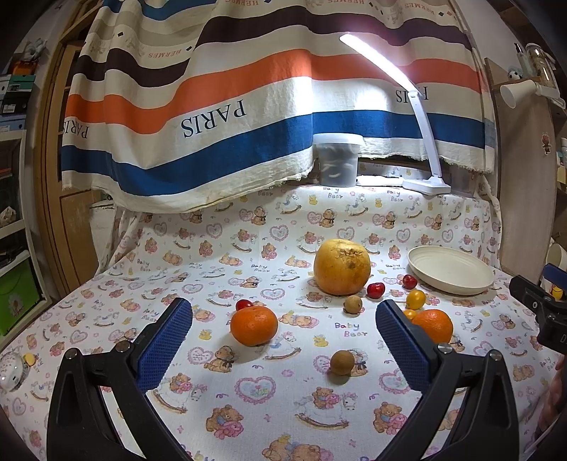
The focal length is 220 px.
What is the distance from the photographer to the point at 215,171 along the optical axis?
35.5 centimetres

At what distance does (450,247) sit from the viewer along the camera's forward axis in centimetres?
40.1

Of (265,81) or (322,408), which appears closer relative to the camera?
(322,408)

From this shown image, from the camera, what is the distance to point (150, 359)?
0.06 meters

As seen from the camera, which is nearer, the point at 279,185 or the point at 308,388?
the point at 308,388

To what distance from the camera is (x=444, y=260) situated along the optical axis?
37.3 cm

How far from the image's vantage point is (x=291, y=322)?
9.91 inches

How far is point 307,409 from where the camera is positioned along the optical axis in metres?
0.14

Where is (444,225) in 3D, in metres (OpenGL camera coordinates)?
(0.377, 0.025, -0.401)

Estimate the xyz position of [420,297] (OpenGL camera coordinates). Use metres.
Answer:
(0.188, -0.082, -0.244)

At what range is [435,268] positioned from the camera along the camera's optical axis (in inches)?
13.76

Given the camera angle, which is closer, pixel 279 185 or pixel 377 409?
pixel 377 409

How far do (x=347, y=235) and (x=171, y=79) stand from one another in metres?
0.50

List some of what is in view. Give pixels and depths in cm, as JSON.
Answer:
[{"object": "small brown fruit", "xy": [342, 362], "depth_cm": 16.5}, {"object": "orange", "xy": [253, 325], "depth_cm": 19.8}, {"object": "tabletop", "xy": [269, 418], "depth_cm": 12.7}]

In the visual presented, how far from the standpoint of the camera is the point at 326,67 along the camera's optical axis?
0.37 metres

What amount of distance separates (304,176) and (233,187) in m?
0.13

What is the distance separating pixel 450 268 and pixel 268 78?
19.79 inches

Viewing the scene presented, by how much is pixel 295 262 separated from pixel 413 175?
38.5cm
